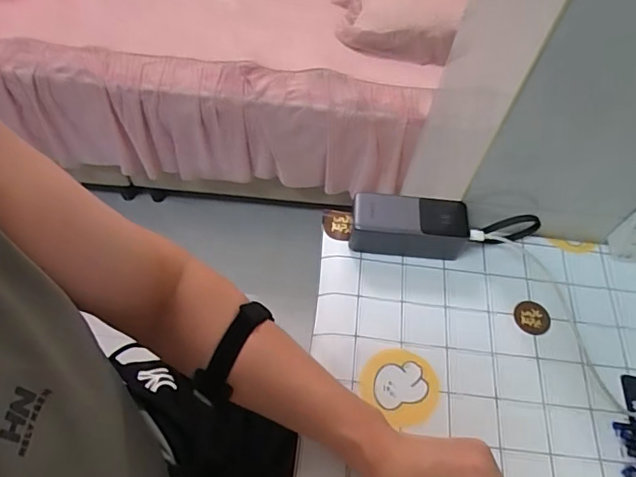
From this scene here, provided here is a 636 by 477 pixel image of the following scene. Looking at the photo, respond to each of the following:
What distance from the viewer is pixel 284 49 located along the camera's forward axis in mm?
1192

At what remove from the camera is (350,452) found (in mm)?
387

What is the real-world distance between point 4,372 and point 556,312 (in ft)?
1.716

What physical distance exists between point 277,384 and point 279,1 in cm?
112.4

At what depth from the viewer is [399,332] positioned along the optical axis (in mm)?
512

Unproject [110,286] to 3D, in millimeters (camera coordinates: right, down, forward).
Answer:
(-159, 37, 369)

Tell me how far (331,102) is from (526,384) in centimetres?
77.3

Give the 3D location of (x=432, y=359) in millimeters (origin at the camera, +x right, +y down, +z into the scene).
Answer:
(120, 126, 498)

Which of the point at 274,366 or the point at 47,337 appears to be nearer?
the point at 47,337

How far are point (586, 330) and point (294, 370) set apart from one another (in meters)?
0.348

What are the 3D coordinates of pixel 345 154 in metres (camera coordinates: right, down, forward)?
(0.063, -0.195, 1.130)

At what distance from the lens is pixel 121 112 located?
1.112 m

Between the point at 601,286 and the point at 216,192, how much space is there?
1050 millimetres

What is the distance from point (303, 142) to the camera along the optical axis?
1.106 meters

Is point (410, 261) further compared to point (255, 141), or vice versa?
point (255, 141)

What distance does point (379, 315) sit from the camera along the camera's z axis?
524 millimetres

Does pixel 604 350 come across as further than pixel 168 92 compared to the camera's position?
No

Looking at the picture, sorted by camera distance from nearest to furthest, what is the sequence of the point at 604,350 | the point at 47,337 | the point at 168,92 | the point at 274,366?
the point at 47,337, the point at 274,366, the point at 604,350, the point at 168,92

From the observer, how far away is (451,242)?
53.9 centimetres

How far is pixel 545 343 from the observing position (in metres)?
0.521

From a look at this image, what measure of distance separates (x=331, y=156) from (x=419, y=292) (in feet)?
2.117

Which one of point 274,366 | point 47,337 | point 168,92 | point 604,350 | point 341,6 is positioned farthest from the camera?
point 341,6

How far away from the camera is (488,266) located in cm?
56.6
